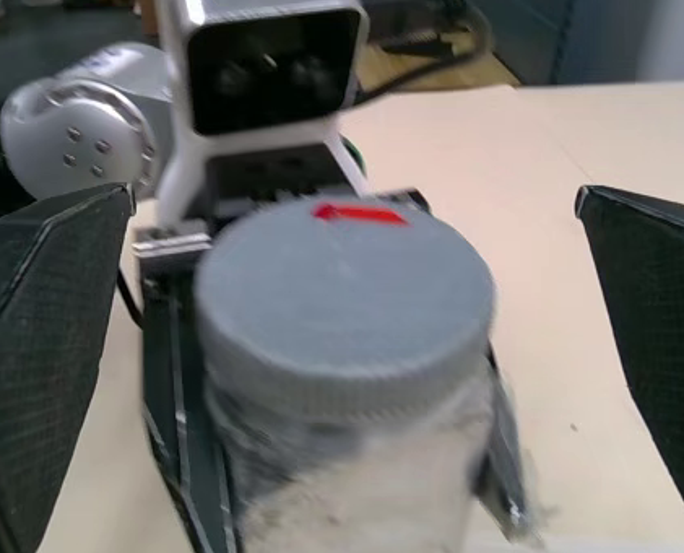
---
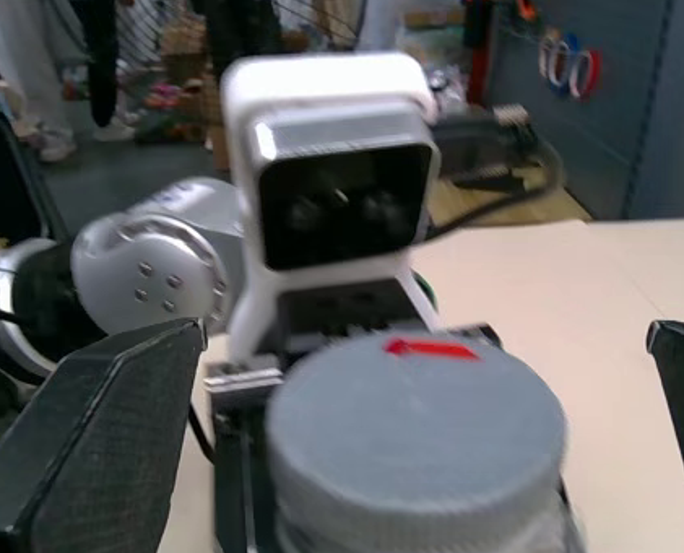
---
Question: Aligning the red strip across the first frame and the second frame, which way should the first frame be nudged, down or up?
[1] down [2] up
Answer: [1]

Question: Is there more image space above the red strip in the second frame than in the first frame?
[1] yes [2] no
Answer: [1]

